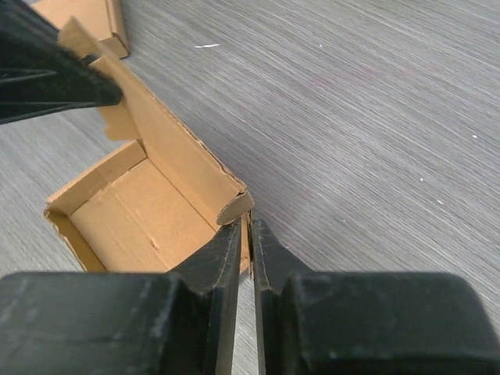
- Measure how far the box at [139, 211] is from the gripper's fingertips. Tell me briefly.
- The box at [139, 211] lies roughly 0.133 m from the fingertips.
